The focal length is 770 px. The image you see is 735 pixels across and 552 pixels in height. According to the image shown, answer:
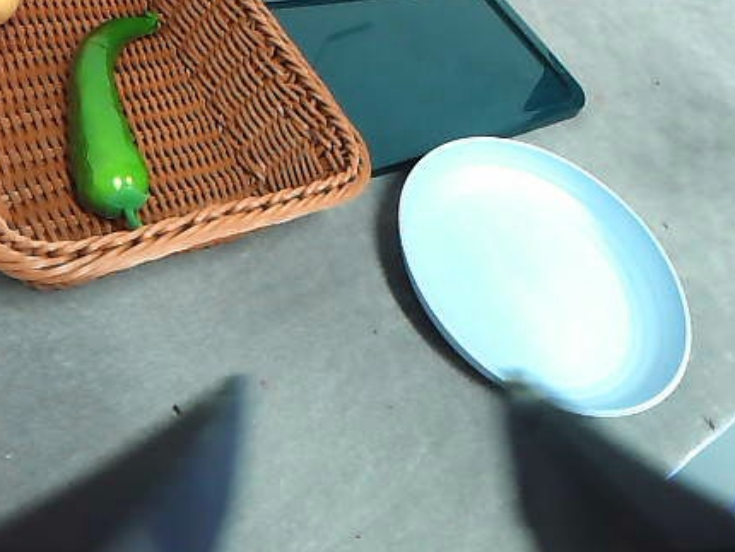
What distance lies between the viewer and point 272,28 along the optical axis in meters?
0.421

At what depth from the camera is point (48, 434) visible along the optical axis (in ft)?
1.057

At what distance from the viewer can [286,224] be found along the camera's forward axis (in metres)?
0.430

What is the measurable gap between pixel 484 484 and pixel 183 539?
0.309m

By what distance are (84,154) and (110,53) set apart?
0.269ft

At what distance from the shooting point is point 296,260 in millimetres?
419

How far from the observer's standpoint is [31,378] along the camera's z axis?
13.05 inches

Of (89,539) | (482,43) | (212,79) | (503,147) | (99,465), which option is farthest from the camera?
(482,43)

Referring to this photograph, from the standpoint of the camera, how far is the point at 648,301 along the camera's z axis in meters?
0.498

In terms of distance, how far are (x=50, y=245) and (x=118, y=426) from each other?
86 millimetres

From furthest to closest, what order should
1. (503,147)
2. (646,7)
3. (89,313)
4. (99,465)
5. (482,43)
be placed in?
(646,7)
(482,43)
(503,147)
(89,313)
(99,465)

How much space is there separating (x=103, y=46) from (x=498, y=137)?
0.269 meters

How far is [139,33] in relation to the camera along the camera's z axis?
0.444 m

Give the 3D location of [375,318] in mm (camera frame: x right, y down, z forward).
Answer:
(4, 23, 419)

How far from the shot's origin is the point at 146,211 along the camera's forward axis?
1.273 feet

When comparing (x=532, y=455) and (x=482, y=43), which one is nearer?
(x=532, y=455)

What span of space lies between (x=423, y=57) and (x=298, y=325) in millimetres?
261

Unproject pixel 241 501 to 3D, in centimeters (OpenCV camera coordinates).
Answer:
(-5.4, 9.6, 33.8)

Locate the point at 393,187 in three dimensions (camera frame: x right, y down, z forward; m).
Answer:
(0.016, -0.055, 0.479)

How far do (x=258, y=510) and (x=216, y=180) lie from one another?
0.174 metres

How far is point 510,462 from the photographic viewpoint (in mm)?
400

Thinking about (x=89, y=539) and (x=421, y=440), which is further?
(x=421, y=440)
